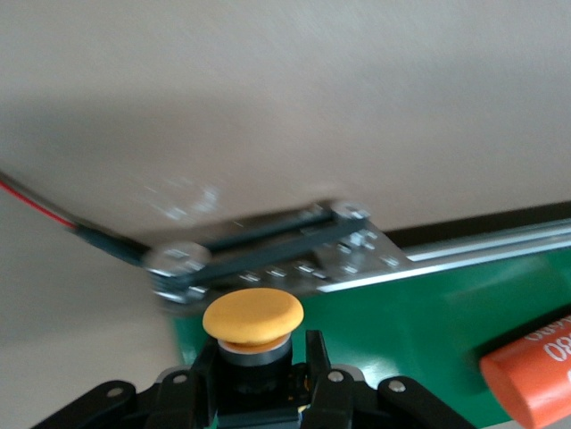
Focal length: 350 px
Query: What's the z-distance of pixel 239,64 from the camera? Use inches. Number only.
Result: 7.6
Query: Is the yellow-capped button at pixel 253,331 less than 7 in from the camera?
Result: yes
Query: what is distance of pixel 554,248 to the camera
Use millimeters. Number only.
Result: 204
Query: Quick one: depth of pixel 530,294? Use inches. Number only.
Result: 8.3
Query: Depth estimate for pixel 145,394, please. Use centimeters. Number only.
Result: 11.5
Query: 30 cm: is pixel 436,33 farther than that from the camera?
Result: no
